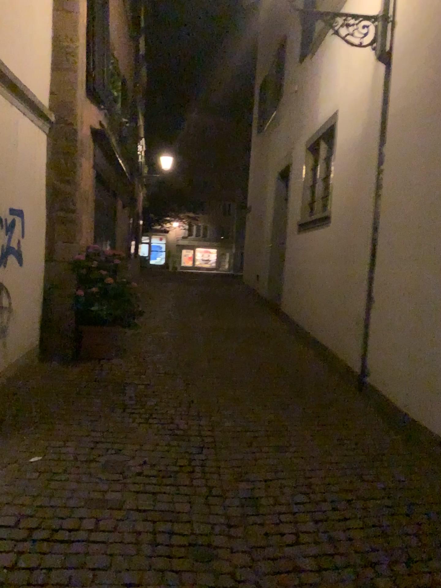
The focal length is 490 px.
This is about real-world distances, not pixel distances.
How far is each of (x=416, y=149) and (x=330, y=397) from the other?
2.39 metres

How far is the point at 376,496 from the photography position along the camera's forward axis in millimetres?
3008

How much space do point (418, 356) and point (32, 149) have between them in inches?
152

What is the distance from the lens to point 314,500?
295 cm

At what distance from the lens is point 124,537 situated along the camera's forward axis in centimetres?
253

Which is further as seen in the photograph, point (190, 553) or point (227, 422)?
point (227, 422)

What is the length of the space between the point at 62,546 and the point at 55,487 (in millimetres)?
558

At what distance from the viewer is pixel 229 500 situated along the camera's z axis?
116 inches

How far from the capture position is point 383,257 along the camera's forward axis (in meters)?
4.34

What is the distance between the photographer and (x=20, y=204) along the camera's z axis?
4.69m

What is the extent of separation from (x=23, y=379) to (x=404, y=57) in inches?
175

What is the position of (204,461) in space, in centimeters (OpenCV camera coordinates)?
(-11, 121, 341)

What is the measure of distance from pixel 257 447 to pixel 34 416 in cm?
178

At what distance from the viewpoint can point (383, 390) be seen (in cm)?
439

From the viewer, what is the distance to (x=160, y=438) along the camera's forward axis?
12.3 ft

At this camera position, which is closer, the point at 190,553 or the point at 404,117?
the point at 190,553

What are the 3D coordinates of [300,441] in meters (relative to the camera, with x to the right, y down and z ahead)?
(0.63, 1.19, 3.80)

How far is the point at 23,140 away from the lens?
177 inches

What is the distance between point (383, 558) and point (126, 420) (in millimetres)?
2259

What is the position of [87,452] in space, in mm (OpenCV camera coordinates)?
(-918, 1144, 3395)
